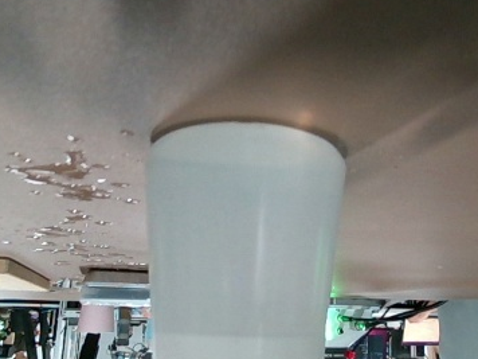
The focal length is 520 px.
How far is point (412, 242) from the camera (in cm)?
38.9
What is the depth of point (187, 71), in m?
0.13
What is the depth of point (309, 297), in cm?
16.1
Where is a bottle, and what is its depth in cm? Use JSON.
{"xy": [246, 295], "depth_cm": 15.2}
